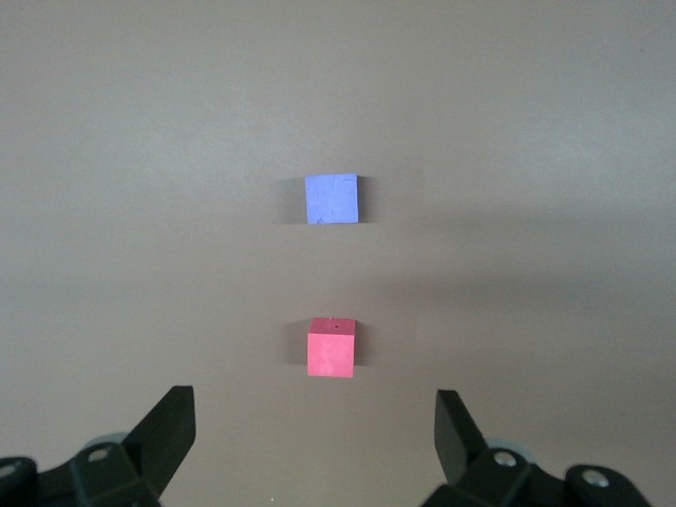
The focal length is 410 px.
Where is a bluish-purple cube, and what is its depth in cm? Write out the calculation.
Pixel: (332, 203)
Edge pixels: (307, 199), (357, 198)
Span in the image = sqrt((357 - 307)^2 + (199 - 198)^2) = 50 px
Physical span: about 6.1 cm
Depth = focal length * physical span / span in the image = 410 * 6.1 / 50 = 50.0 cm
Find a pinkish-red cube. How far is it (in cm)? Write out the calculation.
Pixel: (330, 335)
Edge pixels: (329, 376), (332, 318)
Span in the image = sqrt((332 - 329)^2 + (376 - 318)^2) = 58 px
Physical span: about 7.9 cm
Depth = focal length * physical span / span in the image = 410 * 7.9 / 58 = 55.8 cm
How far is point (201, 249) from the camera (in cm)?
57.2
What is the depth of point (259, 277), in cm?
57.6
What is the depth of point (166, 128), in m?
0.543
